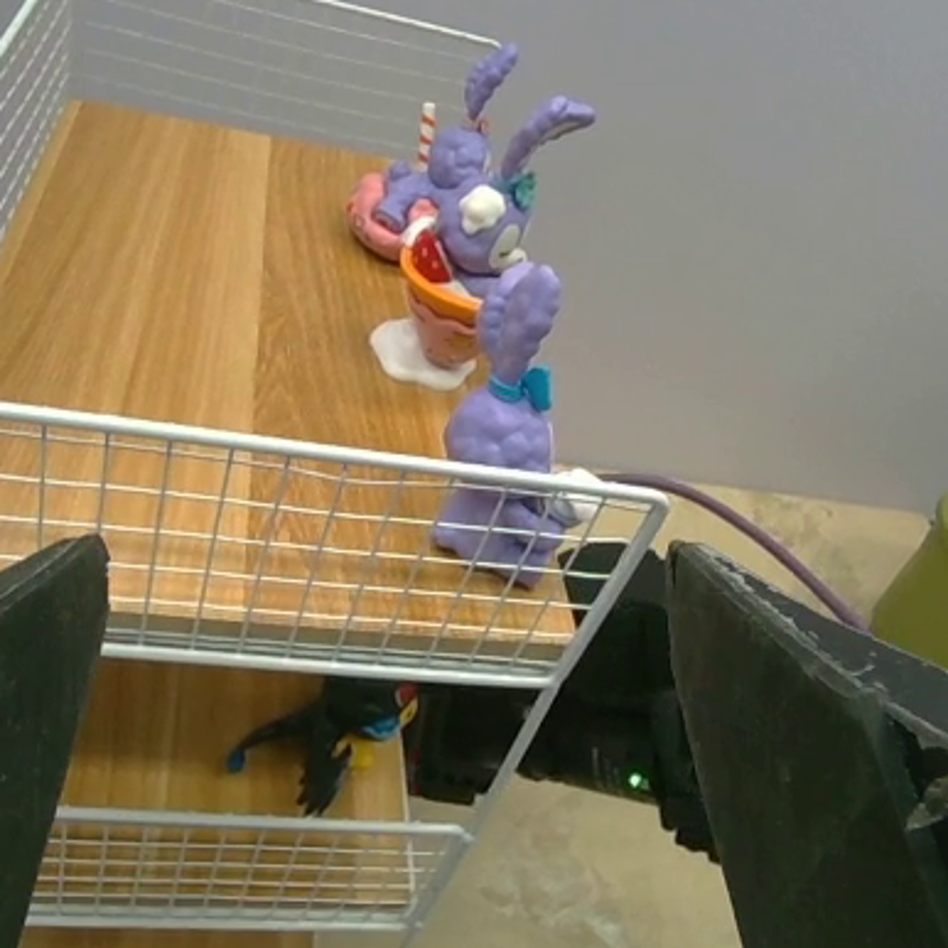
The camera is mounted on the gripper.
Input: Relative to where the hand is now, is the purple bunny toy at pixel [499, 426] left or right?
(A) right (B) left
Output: A
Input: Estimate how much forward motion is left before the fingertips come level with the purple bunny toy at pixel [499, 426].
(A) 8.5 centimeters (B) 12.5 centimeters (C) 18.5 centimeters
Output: A
